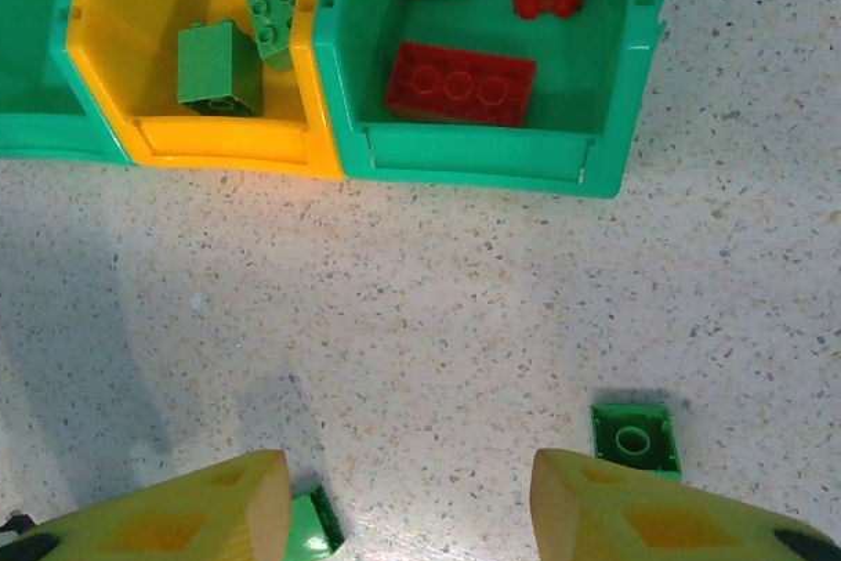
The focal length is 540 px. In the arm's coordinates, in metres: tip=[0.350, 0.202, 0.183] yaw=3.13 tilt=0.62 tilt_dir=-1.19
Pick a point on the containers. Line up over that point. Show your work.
Containers: at (468, 162)
Spot straight below the gripper: (502, 385)
Gap right in the image ≈ -0.007 m
Gap up in the image ≈ 0.097 m
Image right, in the arm's axes = (cos(yaw), sin(yaw)) = (cos(3.13), sin(3.13)) = (-1.000, 0.012)
Image up, in the arm's axes = (-sin(yaw), cos(yaw)) = (-0.012, -1.000)
Move = gap right * image right + gap up * image up = -0.007 * (-1.000, 0.012) + 0.097 * (-0.012, -1.000) = (0.006, -0.097) m
Target = tip + move = (0.350, 0.202) + (0.006, -0.097) = (0.356, 0.105) m
Length of the move = sqrt(0.006^2 + (-0.097)^2) = 0.097 m
Lined up already (within 0.02 m)? 0.097 >= 0.02, so no
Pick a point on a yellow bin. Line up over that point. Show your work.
Yellow bin: at (220, 147)
Spot straight below the gripper: (502, 385)
Gap right in the image ≈ -0.128 m
Gap up in the image ≈ 0.117 m
Image right, in the arm's axes = (cos(yaw), sin(yaw)) = (cos(3.13), sin(3.13)) = (-1.000, 0.012)
Image up, in the arm's axes = (-sin(yaw), cos(yaw)) = (-0.012, -1.000)
Move = gap right * image right + gap up * image up = -0.128 * (-1.000, 0.012) + 0.117 * (-0.012, -1.000) = (0.127, -0.119) m
Target = tip + move = (0.350, 0.202) + (0.127, -0.119) = (0.477, 0.083) m
Length of the move = sqrt(0.127^2 + (-0.119)^2) = 0.174 m
Lined up already (within 0.02 m)? 0.174 >= 0.02, so no
